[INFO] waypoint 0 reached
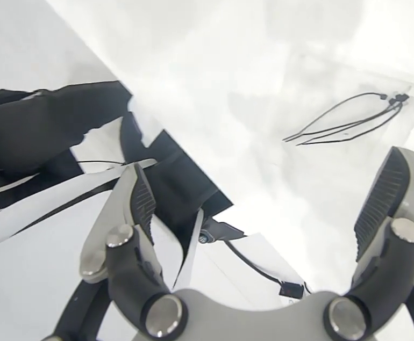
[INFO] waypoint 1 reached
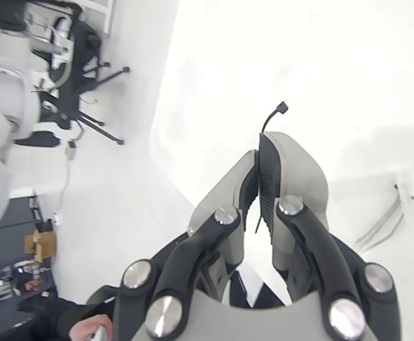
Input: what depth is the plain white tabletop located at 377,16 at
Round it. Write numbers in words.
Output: nineteen centimetres
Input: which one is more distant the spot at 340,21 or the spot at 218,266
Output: the spot at 340,21
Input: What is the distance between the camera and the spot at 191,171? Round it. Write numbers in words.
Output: forty-five centimetres
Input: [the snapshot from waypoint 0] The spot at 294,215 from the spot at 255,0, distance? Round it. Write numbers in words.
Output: twenty-one centimetres
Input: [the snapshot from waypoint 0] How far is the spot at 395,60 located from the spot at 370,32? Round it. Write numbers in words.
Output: three centimetres
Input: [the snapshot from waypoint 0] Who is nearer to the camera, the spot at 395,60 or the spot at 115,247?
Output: the spot at 115,247
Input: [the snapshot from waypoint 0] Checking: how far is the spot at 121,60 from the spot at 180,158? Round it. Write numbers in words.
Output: thirty-seven centimetres
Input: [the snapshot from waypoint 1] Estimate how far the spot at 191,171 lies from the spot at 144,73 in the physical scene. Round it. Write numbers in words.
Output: one hundred eighty centimetres
